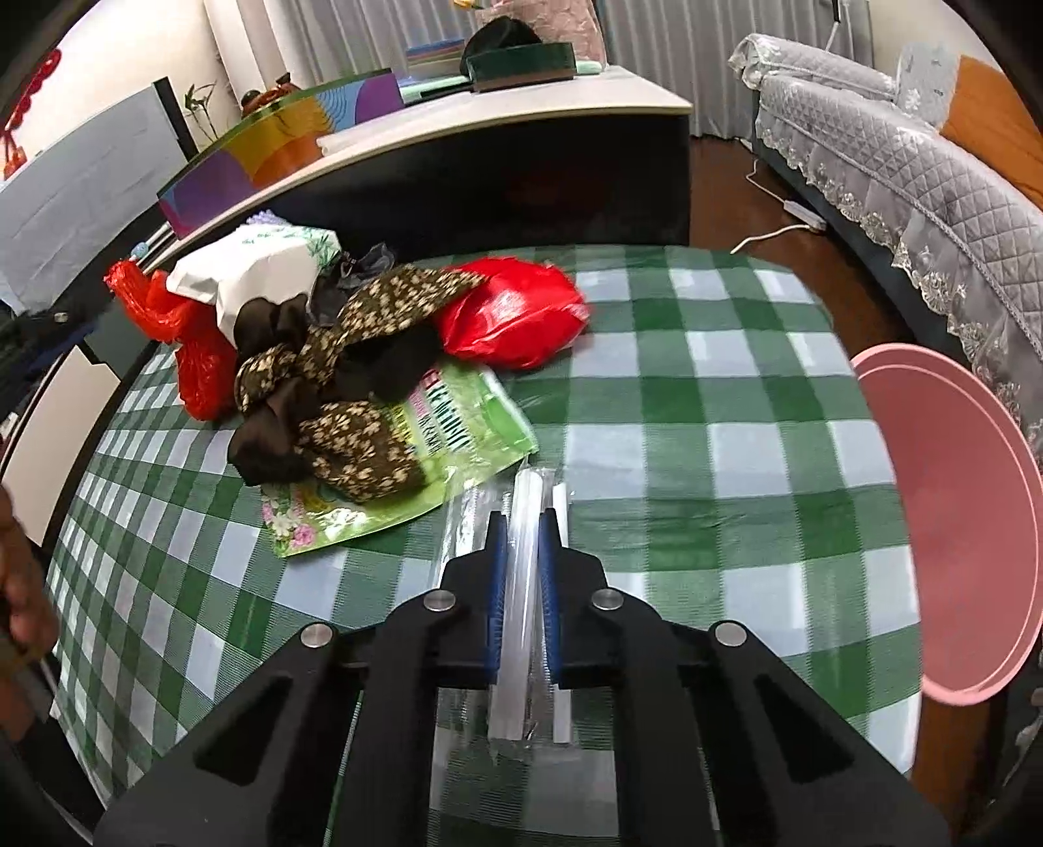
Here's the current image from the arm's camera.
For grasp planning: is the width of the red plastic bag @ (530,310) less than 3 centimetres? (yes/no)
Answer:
No
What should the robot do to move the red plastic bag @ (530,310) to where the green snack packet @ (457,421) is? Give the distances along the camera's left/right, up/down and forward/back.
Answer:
Left: 3.1 centimetres / down: 5.1 centimetres / back: 0.6 centimetres
